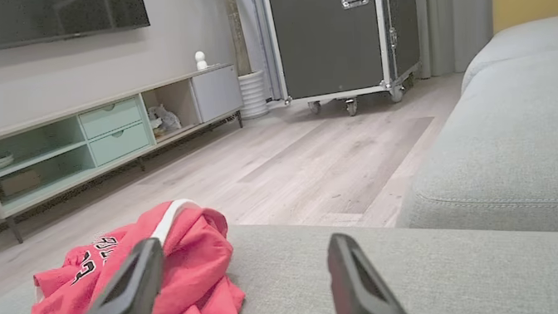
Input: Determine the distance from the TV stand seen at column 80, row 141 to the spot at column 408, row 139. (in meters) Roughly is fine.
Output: 1.61
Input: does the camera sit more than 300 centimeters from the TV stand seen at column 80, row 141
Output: No
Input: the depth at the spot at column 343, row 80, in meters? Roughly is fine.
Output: 2.69
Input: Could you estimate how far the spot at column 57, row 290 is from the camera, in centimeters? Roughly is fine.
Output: 33
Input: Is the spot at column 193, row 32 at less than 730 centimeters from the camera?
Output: Yes
